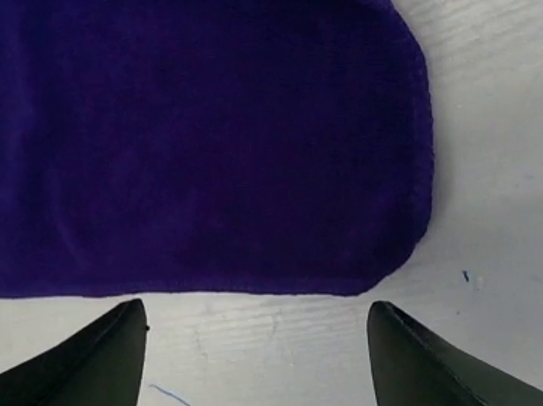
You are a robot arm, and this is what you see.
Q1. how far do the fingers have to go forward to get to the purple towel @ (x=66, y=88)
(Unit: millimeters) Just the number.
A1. 109

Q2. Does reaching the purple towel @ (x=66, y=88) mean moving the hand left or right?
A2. left

